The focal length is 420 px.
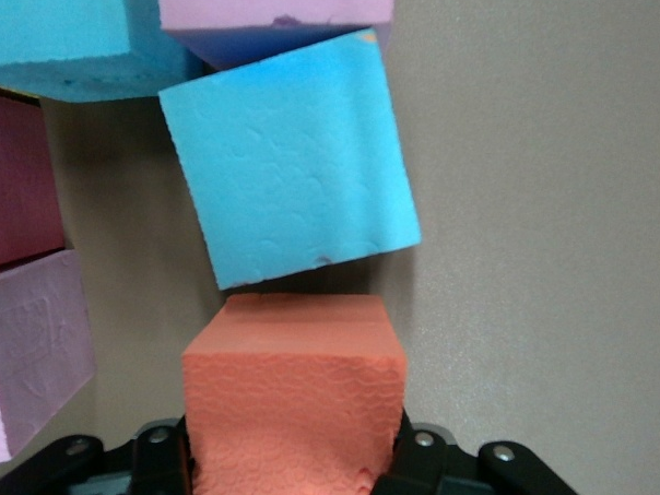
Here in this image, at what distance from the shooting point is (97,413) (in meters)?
0.197

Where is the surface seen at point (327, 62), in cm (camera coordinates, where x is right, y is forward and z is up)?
(-0.1, 11.3, 4.9)

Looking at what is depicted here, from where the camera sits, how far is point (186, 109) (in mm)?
117

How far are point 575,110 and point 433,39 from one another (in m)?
0.061

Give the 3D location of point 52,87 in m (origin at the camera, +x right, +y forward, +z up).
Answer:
(-0.097, 0.147, 0.056)

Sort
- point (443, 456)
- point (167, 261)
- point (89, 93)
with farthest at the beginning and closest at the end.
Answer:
point (167, 261)
point (89, 93)
point (443, 456)

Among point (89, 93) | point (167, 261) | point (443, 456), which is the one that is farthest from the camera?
point (167, 261)

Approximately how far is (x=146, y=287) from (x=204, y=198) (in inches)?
3.30

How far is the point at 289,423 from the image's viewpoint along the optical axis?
0.362 feet

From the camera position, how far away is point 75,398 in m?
0.197

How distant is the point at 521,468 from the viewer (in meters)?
0.101

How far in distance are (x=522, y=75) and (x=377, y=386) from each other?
12.9 cm

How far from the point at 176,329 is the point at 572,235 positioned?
0.172 metres

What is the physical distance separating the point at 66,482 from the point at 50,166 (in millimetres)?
132

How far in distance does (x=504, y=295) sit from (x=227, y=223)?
0.119m

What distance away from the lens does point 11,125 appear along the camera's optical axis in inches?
6.13

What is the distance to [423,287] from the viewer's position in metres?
0.178

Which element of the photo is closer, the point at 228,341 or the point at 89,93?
the point at 228,341

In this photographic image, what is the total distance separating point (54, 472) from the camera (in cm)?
9.6

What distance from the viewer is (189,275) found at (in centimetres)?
18.2

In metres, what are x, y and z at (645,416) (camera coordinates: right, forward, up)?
(0.136, 0.181, -0.073)

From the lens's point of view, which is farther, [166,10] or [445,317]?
[445,317]
